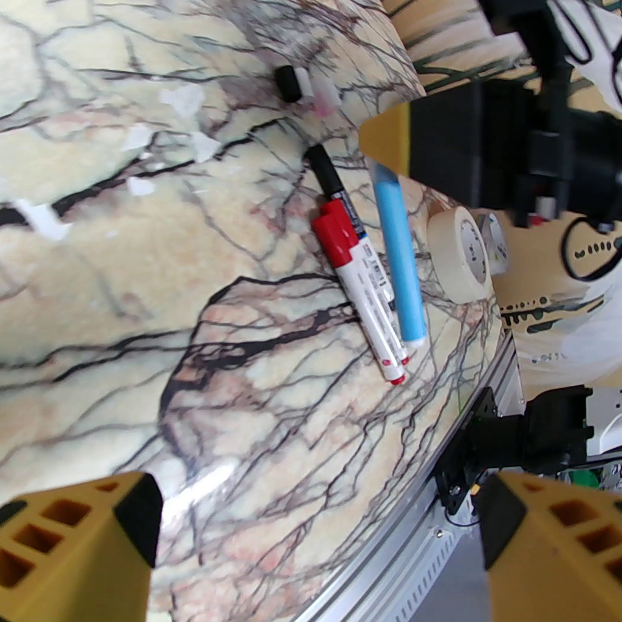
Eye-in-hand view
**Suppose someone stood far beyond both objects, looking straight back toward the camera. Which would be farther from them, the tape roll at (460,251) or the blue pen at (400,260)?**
the blue pen

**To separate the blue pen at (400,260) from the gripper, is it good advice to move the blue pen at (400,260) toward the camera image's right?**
yes

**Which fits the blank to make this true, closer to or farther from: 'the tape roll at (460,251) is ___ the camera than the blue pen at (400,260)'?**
farther from

